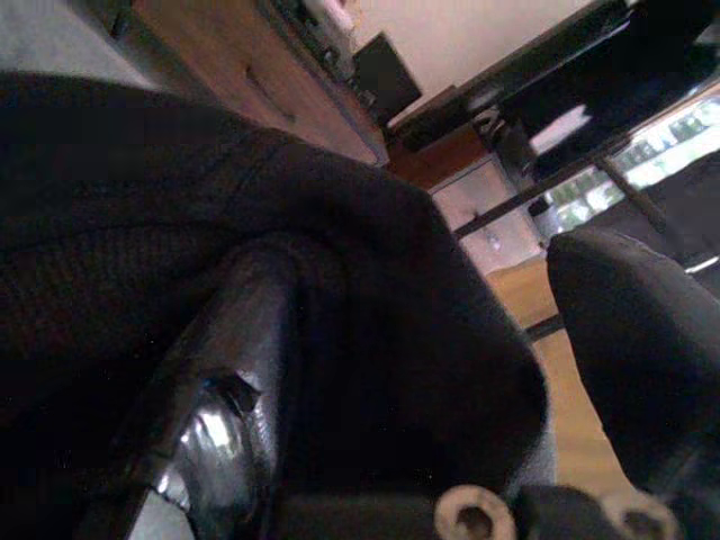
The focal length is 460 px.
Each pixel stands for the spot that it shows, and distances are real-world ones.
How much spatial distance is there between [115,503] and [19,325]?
0.152 feet

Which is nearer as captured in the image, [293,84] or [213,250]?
[213,250]

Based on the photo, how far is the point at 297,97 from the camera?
3.102ft

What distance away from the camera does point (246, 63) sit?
88.3 centimetres

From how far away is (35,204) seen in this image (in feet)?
0.267

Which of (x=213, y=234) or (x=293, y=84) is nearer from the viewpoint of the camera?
(x=213, y=234)

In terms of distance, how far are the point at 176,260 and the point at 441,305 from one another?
0.053 m

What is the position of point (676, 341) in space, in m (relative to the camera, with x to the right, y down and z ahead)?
(0.044, 0.010, 0.062)

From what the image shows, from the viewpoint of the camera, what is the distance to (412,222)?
93mm

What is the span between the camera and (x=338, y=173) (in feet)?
0.308

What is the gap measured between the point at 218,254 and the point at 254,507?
0.046m

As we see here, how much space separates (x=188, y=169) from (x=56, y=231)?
0.085ft

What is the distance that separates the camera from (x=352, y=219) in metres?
0.095

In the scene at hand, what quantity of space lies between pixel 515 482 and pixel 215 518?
4.8cm

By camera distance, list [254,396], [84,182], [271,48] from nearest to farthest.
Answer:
1. [254,396]
2. [84,182]
3. [271,48]

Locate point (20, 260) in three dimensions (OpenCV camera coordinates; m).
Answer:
(-0.059, -0.001, 0.080)

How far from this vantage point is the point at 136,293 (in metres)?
0.085

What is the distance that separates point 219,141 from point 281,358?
0.050 metres

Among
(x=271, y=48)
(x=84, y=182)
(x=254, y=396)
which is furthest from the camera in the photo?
(x=271, y=48)

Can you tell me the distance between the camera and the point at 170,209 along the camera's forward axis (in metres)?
0.089

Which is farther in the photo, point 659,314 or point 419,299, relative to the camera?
point 419,299

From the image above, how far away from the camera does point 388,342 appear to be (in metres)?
0.094

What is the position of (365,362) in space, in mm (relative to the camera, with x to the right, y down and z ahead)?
(2, 20, 95)
